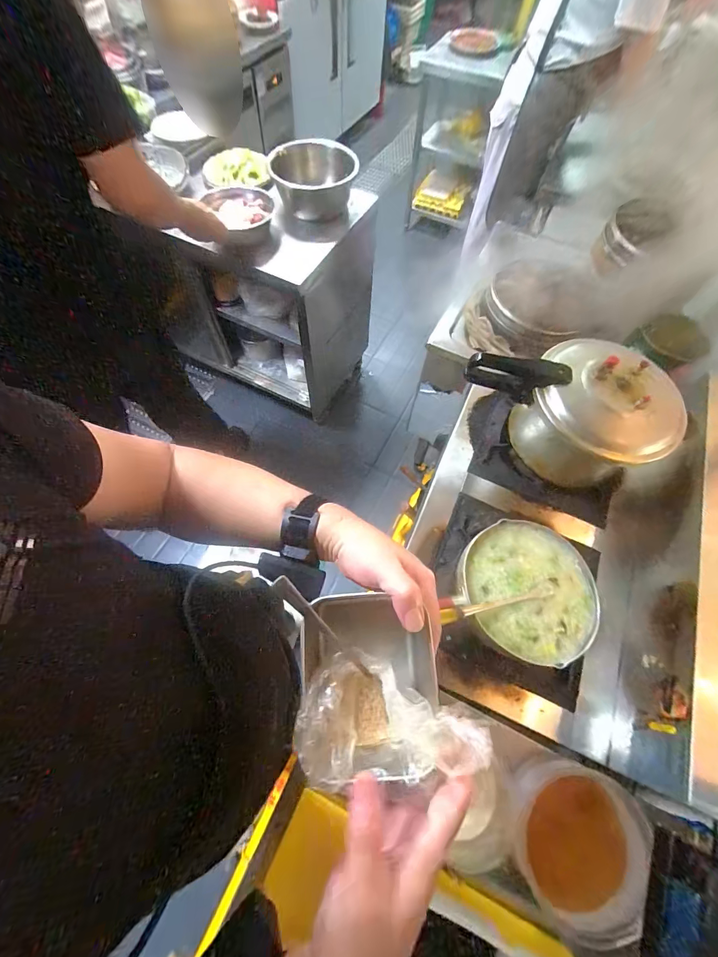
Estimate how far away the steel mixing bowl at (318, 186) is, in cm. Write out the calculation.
Edges: (267, 167), (359, 167)
Actual size: about 26.4 cm
Size in the image = 359 - 267 = 92 px
Focal length: about 360 px
Depth = focal length * actual size / size in the image = 360 * 26.4 / 92 = 103.3 cm
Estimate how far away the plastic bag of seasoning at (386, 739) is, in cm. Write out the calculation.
Edges: (292, 742), (491, 742)
Actual size: about 16.2 cm
Size in the image = 491 - 292 = 199 px
Depth = focal length * actual size / size in the image = 360 * 16.2 / 199 = 29.3 cm
